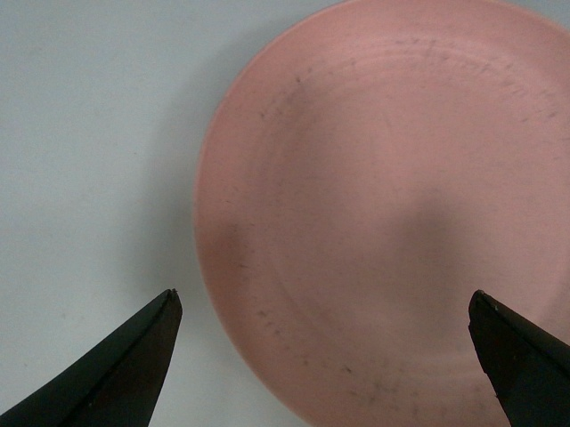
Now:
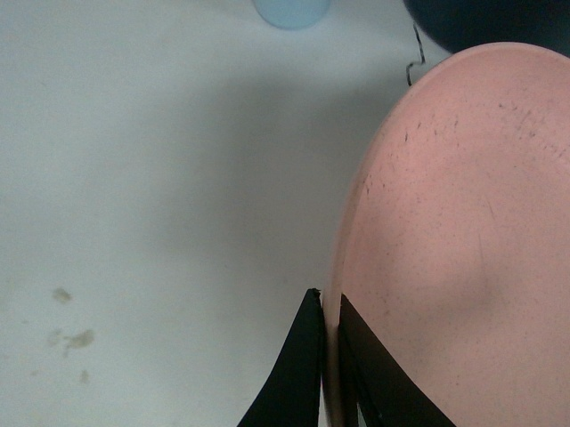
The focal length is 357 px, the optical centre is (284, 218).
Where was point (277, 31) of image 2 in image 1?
out of view
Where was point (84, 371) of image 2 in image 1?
out of view
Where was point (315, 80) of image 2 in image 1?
out of view
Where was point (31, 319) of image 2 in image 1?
out of view
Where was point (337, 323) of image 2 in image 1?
on the gripper
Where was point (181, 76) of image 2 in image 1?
out of view
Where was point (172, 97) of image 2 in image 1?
out of view
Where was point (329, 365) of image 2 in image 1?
on the gripper
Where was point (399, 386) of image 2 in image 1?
on the gripper
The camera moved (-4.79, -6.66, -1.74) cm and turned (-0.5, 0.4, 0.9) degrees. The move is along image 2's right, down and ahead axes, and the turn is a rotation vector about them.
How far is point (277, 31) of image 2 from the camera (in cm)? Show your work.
Match in image 1: out of view, so can't triangulate
Depth ≈ 26.0 cm
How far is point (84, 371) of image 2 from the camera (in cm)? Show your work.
Match in image 1: out of view, so can't triangulate
Depth ≈ 21.2 cm
